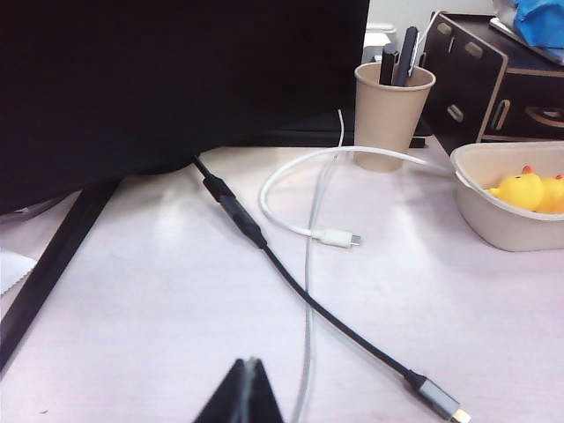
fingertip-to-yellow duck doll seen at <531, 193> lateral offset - 208 millimetres right.
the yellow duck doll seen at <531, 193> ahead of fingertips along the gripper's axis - 237 millimetres.
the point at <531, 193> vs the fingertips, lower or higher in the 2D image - Higher.
